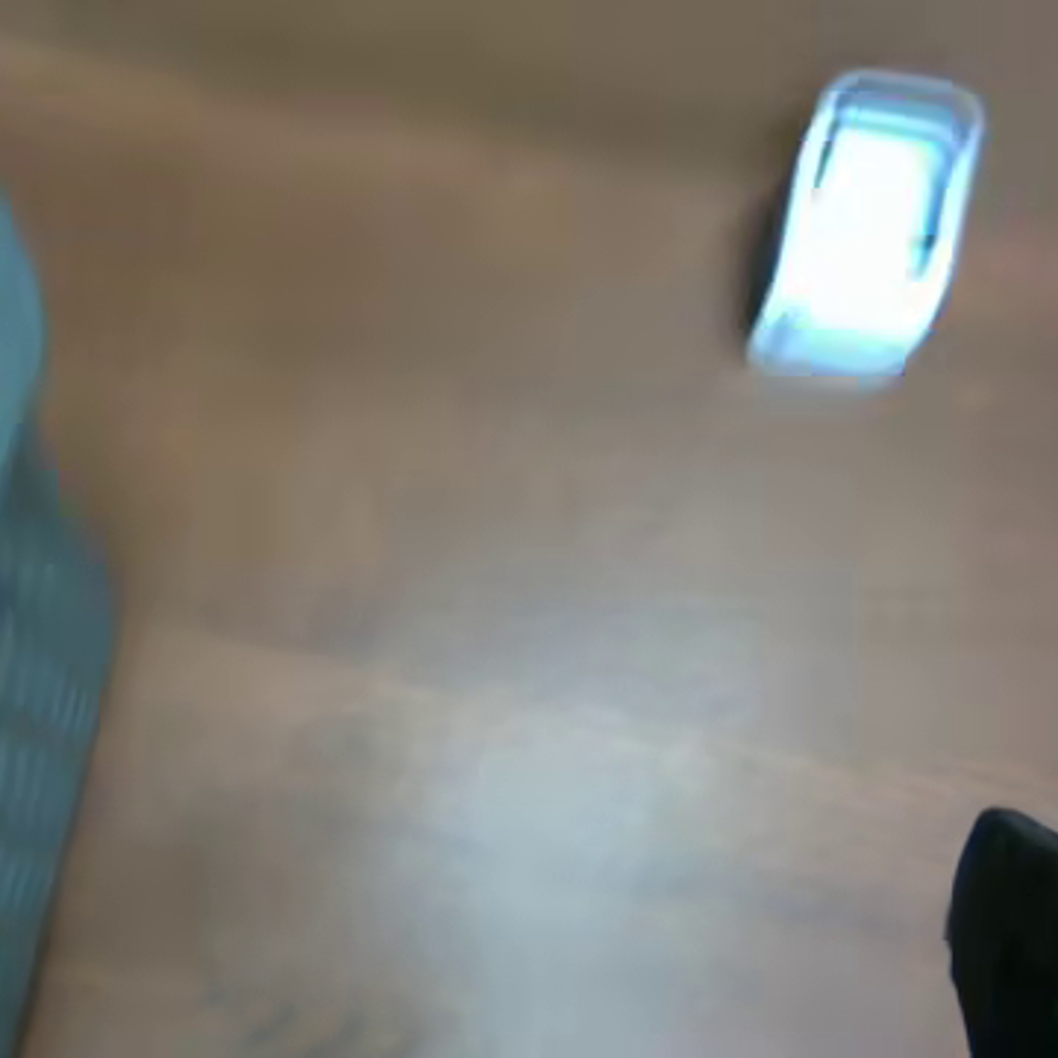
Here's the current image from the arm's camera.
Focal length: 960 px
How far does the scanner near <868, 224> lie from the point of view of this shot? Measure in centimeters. Roughly 52.0 centimeters.
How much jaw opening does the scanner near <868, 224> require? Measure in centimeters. Roughly 9.6 centimeters.
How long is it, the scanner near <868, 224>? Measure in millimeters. Roughly 167 millimeters.
